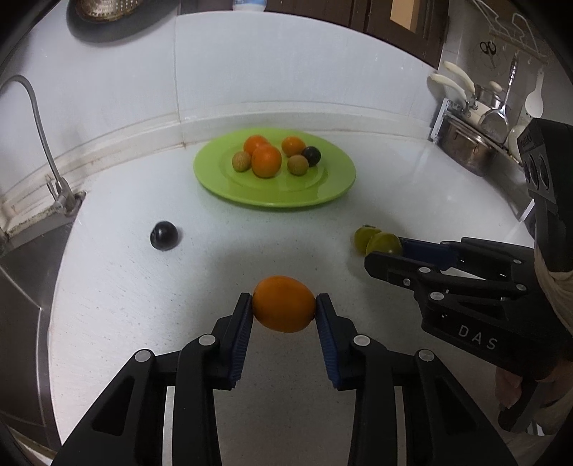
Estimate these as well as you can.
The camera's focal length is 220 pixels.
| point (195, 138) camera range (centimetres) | 33.9 |
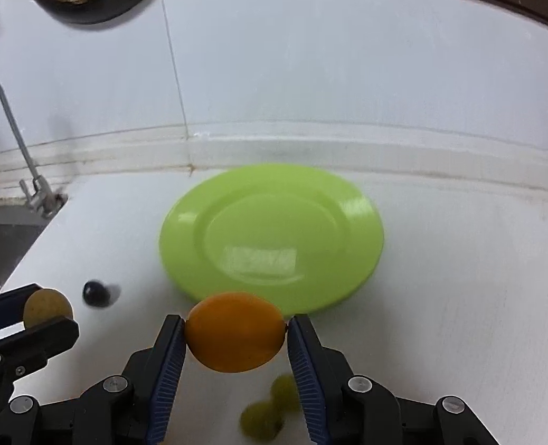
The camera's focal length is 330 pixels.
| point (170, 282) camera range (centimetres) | 29.0 |
